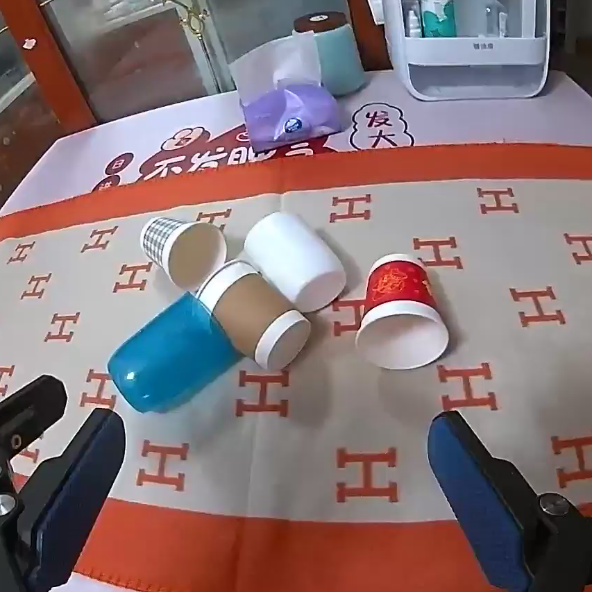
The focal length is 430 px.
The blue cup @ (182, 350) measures 7.5 centimetres across.
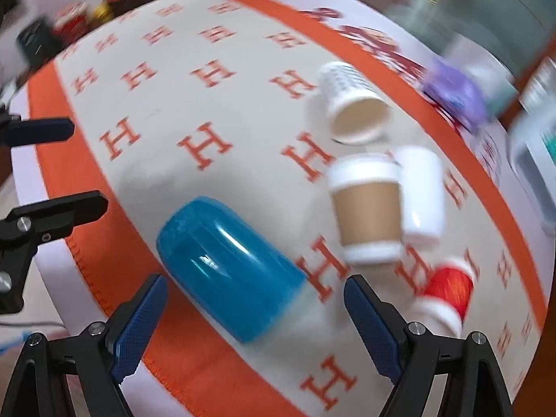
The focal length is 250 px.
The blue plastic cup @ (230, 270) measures 6.8 centimetres across.
